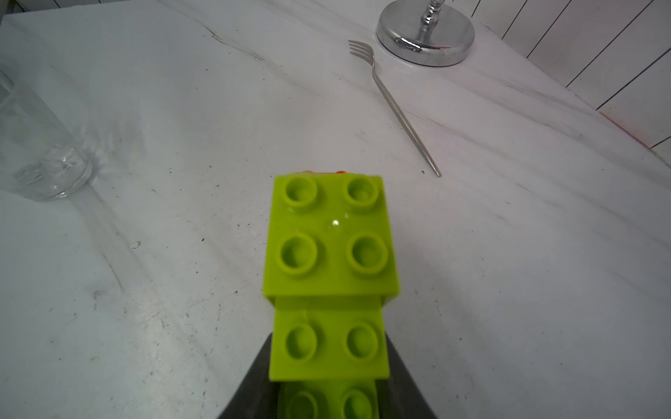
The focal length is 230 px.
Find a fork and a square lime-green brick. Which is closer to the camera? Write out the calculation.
Fork: at (362, 50), depth ≈ 34.4 cm
Square lime-green brick: at (329, 254), depth ≈ 6.3 cm
Compare the depths: 6.3 < 34.4
Answer: square lime-green brick
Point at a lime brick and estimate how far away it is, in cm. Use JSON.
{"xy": [334, 399], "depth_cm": 6.6}
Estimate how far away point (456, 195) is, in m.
0.236
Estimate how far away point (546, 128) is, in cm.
29.5
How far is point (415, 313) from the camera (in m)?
0.182
